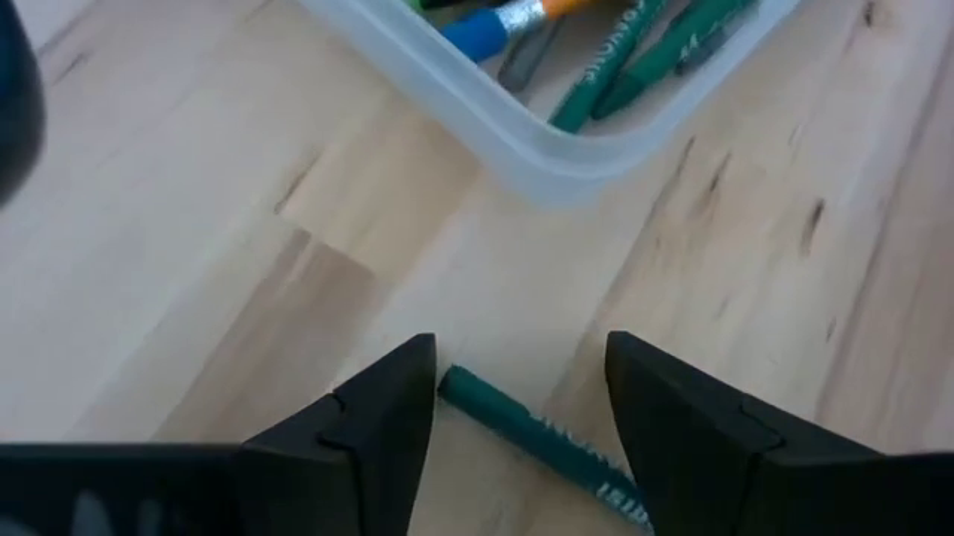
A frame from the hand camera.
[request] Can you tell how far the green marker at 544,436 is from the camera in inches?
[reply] 4.1 inches.
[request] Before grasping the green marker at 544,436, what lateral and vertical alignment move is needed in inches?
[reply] 0.1 inches to the right; 0.5 inches down.
